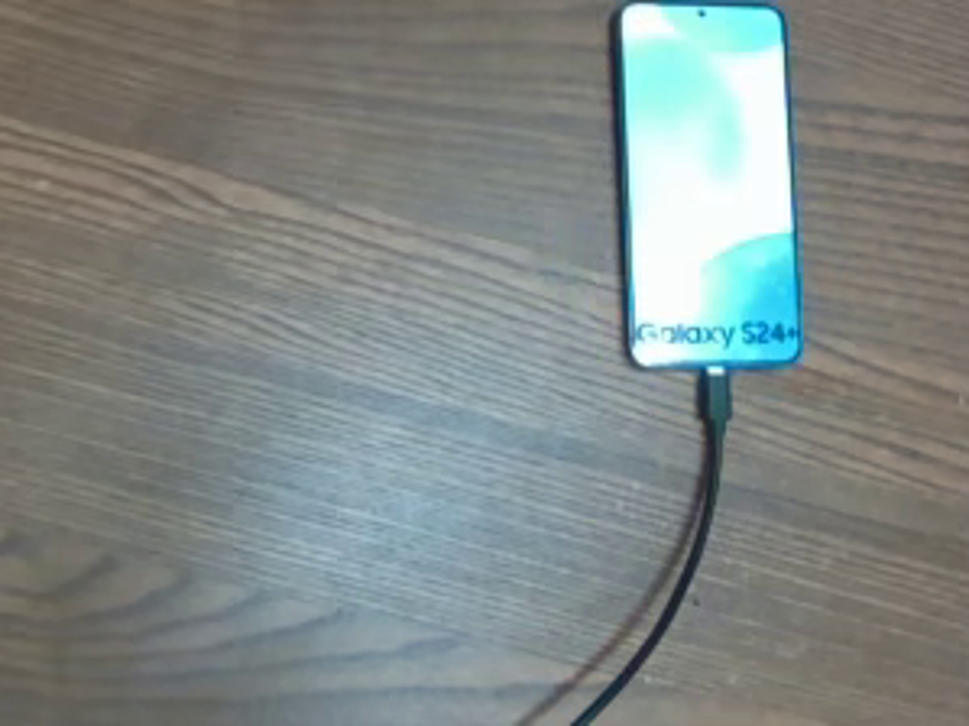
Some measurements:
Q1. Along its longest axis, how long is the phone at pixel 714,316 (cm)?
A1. 15.4 cm

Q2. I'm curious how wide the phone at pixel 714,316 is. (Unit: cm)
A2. 7.4 cm

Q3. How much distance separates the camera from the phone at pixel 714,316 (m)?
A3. 0.438 m

